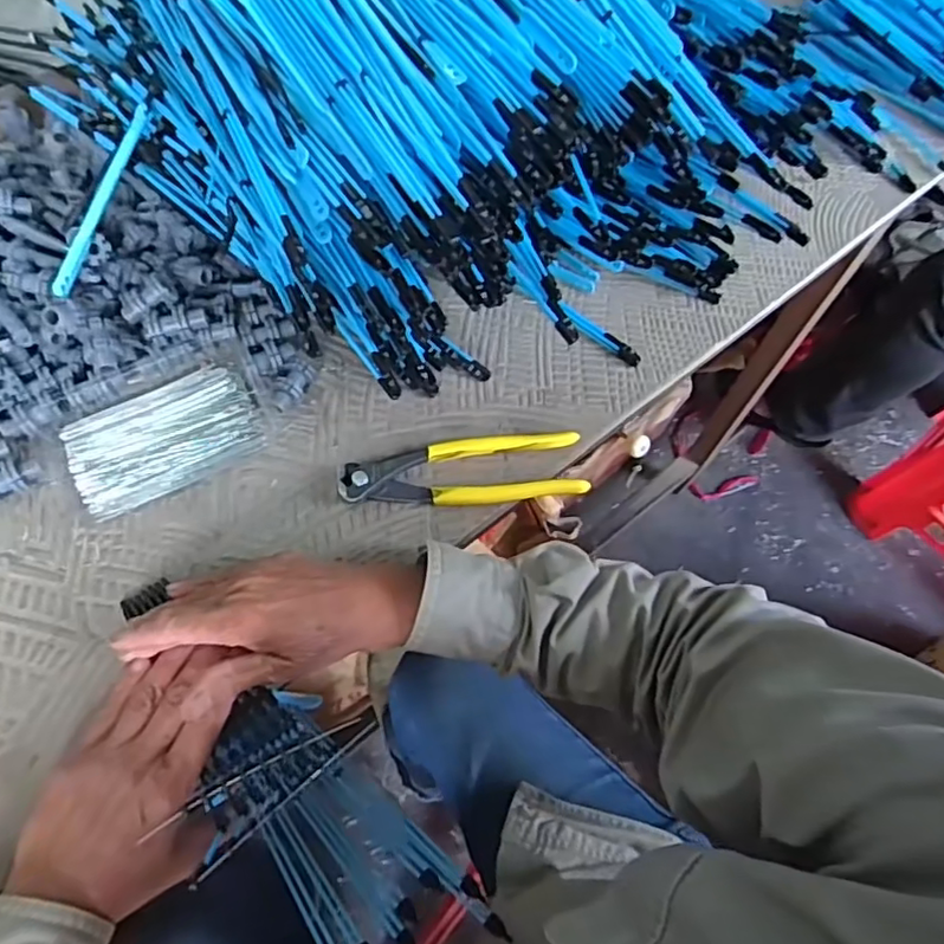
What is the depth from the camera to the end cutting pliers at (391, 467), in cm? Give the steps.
Edges: (343, 501), (588, 482)
Actual span across the view ≈ 16.9 cm
Span in the image = √((588 - 343)² + (501 - 482)²) = 246 px
Focal length ≈ 700 px
Distance = focal length × actual span / span in the image = 700 × 16.9 / 246 = 48.1 cm
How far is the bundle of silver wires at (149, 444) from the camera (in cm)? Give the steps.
Edges: (72, 479), (257, 401)
Actual span across the view ≈ 14.0 cm
Span in the image = √((257 - 72)² + (479 - 401)²) = 201 px
Distance = focal length × actual span / span in the image = 700 × 14.0 / 201 = 48.8 cm
